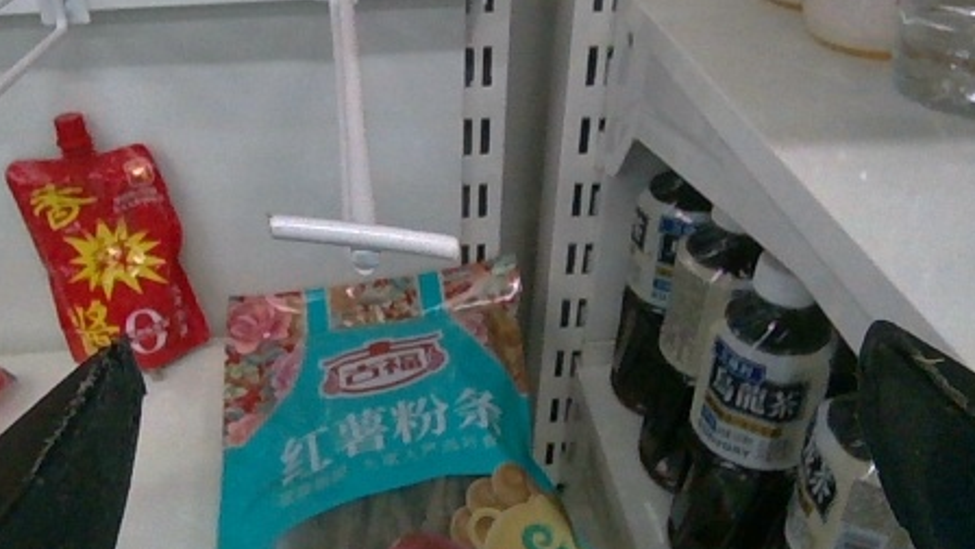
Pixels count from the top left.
Prompt: With depth held fixed, what translation aligns the gripper with the teal noodle packet @ <399, 543>?
A) 2 cm left; 28 cm up
B) 2 cm left; 28 cm down
Response: B)

Prompt: How far forward of the tool tip is the shelf lip @ <886, 201>, along the tool axis?
A) 18 cm
B) 32 cm
Response: A)

Prompt: Left of the end effector or right of it, where's the shelf lip @ <886, 201>?
A) right
B) left
Response: A)

Prompt: What is the projected distance from the fingertips to the teal noodle packet @ <399, 543> along the approach direction?
A) 136 cm
B) 37 cm
C) 71 cm
D) 19 cm
Response: D)

